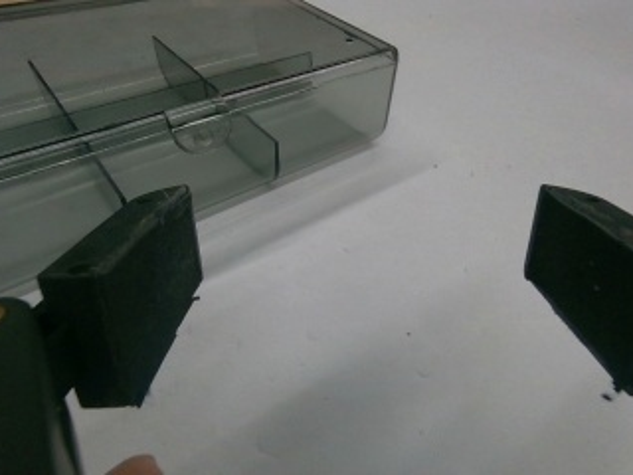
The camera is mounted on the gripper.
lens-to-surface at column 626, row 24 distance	36 centimeters
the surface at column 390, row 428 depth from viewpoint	12 centimeters
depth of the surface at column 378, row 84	18 centimeters
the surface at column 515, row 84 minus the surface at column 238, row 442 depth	15 centimeters
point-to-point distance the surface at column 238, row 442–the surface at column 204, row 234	8 centimeters
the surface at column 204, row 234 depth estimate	17 centimeters
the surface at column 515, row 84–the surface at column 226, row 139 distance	20 centimeters
